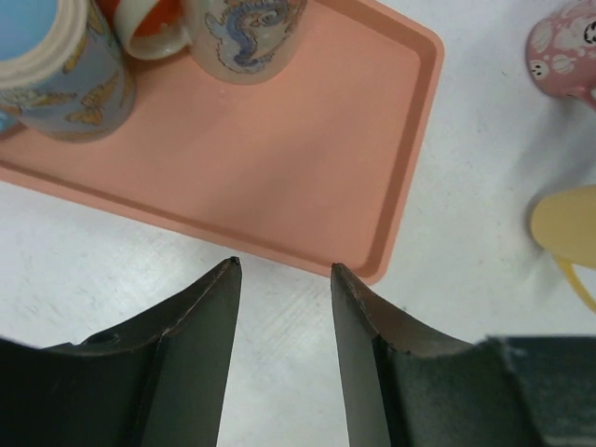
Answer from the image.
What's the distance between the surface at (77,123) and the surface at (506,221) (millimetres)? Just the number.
383

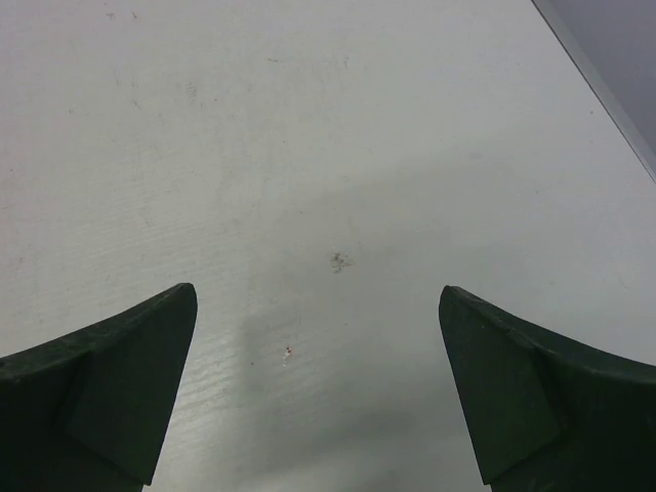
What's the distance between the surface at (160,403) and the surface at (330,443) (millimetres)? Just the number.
91

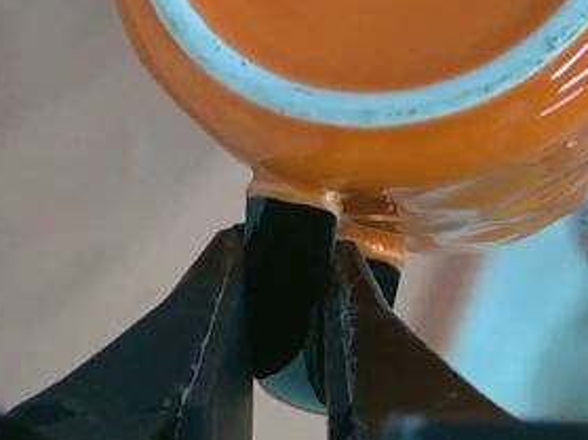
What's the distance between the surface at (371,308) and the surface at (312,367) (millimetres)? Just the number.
25

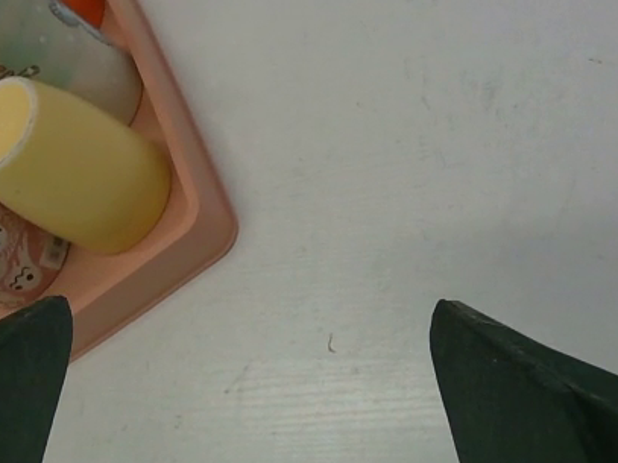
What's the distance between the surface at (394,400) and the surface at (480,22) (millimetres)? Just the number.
221

